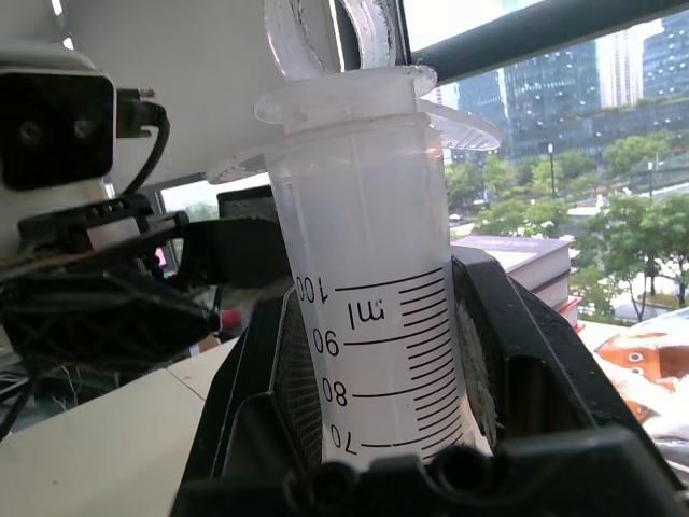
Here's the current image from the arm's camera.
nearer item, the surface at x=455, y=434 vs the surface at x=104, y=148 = the surface at x=455, y=434
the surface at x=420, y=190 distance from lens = 78 millimeters
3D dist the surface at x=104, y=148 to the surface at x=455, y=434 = 137 millimeters
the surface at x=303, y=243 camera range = 81 millimeters
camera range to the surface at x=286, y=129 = 80 millimeters
